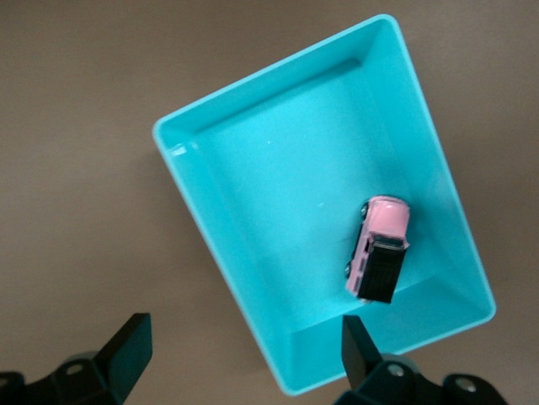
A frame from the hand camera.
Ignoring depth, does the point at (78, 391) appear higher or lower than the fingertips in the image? In the image, the point at (78, 391) appears lower than the fingertips.
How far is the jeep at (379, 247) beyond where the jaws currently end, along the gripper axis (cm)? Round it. The jeep at (379, 247) is 21 cm ahead.
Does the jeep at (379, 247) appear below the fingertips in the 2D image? No.
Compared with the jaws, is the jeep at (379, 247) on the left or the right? That's right.
